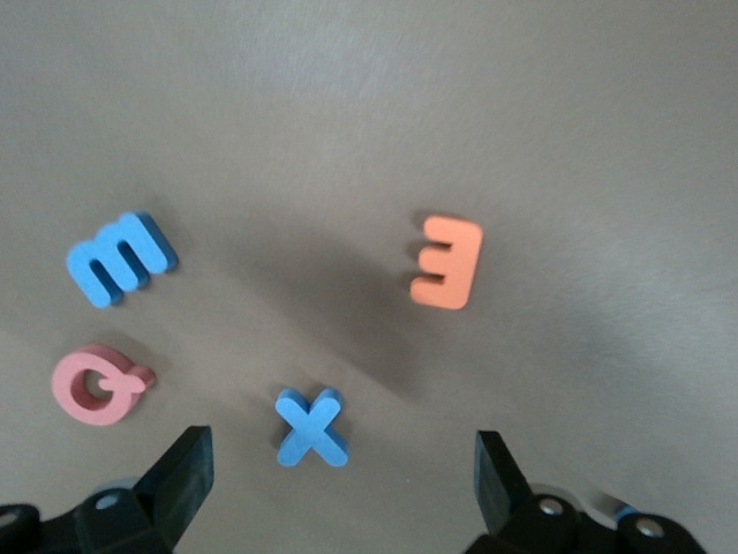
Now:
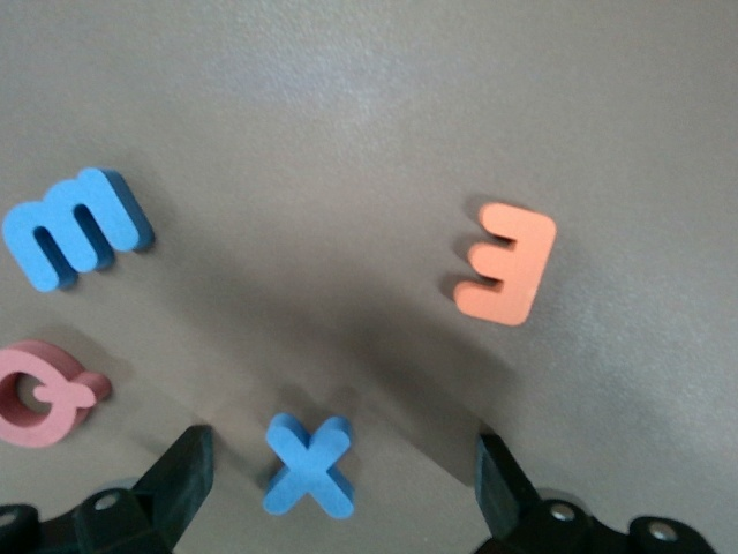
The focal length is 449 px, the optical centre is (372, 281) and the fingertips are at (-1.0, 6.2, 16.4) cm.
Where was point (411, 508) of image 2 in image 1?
[394, 455]
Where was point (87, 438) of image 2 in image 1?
[140, 416]
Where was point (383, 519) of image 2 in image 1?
[373, 466]
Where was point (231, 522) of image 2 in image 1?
[255, 475]
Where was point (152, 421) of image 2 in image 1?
[188, 401]
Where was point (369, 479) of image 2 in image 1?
[360, 434]
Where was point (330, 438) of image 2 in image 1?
[325, 405]
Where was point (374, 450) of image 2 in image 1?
[361, 411]
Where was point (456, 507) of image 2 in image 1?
[431, 453]
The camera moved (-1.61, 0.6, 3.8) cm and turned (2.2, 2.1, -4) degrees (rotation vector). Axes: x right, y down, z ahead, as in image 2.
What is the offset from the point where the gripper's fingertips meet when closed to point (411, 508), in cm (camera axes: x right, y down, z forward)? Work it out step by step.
Match in image 1: (394, 455)
Lens distortion: small
Corrected for the turn = (394, 455) rotated by (-2.2, -2.1, 4) degrees = (365, 476)
Shift in x = 365 - 411 = -46 px
Pixels from centre = 365 - 372 = -7 px
Depth = (focal length * move right - pixels from centre * move ahead) / shift = (449 * (-1.61) - (-7) * 3.8) / (-46) = (-722.89 - (-26.6)) / (-46) = -696.29 / (-46) = 15.1 cm
Right of the camera = (x - centre x) * depth / focal length = (411 - 372) * 15.1 / 449 = 1.3 cm
Down from the camera = (y - centre y) * depth / focal length = (508 - 281) * 15.1 / 449 = 7.6 cm
Offset = (right, down, depth) - fingertips = (1.3, 7.6, 15.1) - (-1.0, 6.2, 16.4) = (2.3, 1.4, -1.3) cm
Would the fingertips close on that exact spot? maybe
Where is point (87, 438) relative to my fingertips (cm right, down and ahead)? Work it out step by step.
Match in image 1: (140, 416)
Lens distortion: small
Corrected for the turn = (140, 416) rotated by (-2.2, -2.1, 4) degrees = (106, 420)
Shift in x = 106 - 87 = 19 px
Pixels from centre = 106 - 372 = -266 px
Depth = (focal length * move right - pixels from centre * move ahead) / shift = (449 * (-1.61) - (-266) * 3.8) / 19 = (-722.89 - (-1010.8)) / 19 = 287.91 / 19 = 15.2 cm
Right of the camera = (x - centre x) * depth / focal length = (87 - 372) * 15.2 / 449 = -9.6 cm
Down from the camera = (y - centre y) * depth / focal length = (438 - 281) * 15.2 / 449 = 5.3 cm
Offset = (right, down, depth) - fingertips = (-9.6, 5.3, 15.2) - (-1.0, 6.2, 16.4) = (-8.6, -0.9, -1.2) cm
Would the fingertips close on that exact spot? no
